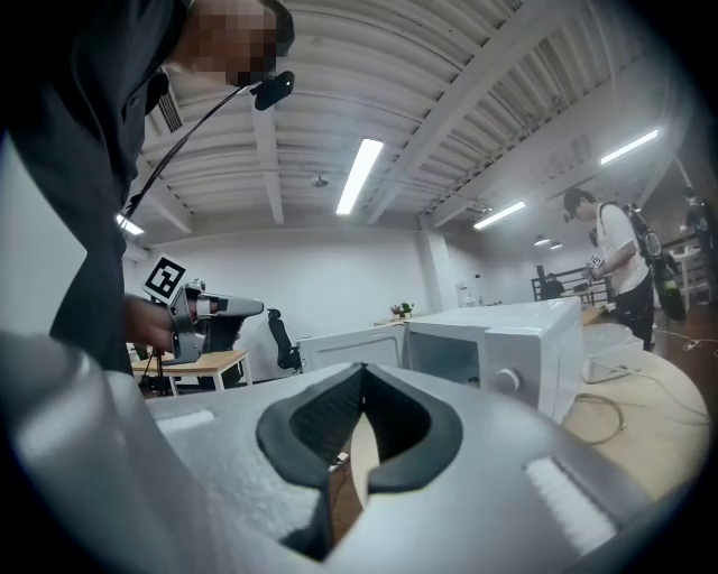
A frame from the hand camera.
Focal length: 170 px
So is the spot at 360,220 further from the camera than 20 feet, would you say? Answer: nope
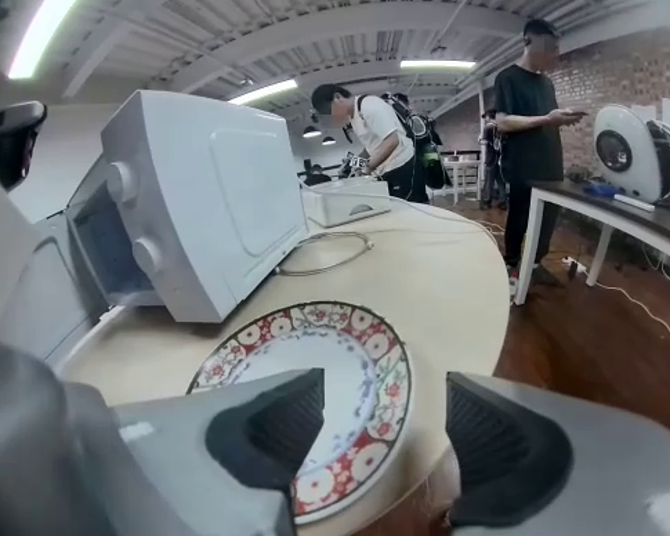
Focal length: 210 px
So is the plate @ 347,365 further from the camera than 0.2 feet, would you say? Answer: yep
